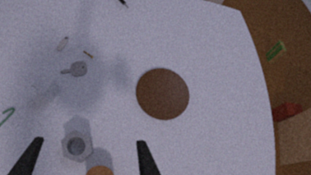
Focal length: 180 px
depth of the plug at (62, 44)

about 27.1 cm

Find the depth of the coaster at (162, 93).

about 27.1 cm

How far off is the key at (77, 69) from whoever took this picture?

about 26.0 cm

What is the Euclidean distance between the plug at (62, 44) and the coaster at (162, 93)?

about 19.3 cm

Need depth of the nut at (68, 144) from the camera.

about 20.2 cm

How far is pixel (205, 139) from where the picture was taken?

about 25.8 cm

Pixel (108, 10) is how far from the camera?

about 33.2 cm

